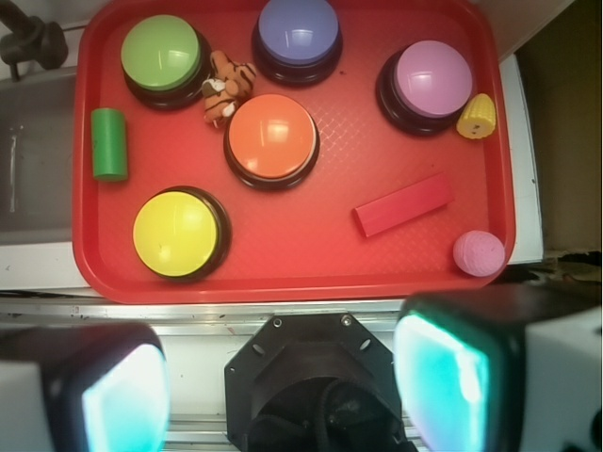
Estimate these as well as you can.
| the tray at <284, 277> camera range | 29.3 centimetres |
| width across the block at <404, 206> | 3.1 centimetres |
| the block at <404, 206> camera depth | 28.4 centimetres |
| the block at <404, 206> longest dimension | 9.6 centimetres |
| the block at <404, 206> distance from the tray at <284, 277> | 12.9 centimetres |
